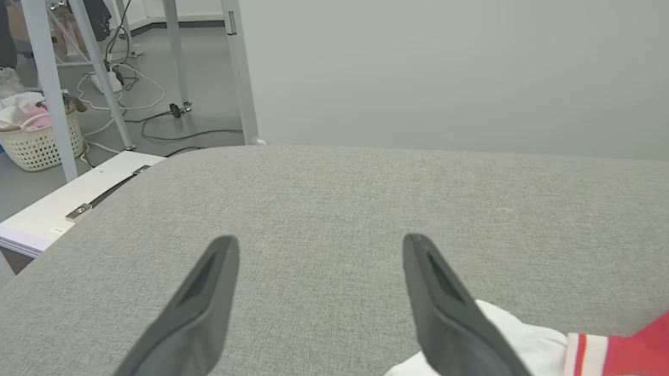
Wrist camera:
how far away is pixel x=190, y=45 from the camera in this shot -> 2.632 metres
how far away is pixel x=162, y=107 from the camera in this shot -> 1.674 metres
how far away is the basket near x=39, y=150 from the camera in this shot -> 1.185 metres
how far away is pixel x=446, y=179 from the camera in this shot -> 0.369 metres
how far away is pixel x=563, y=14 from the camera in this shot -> 0.549 metres
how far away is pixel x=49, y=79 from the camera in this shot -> 0.925 metres
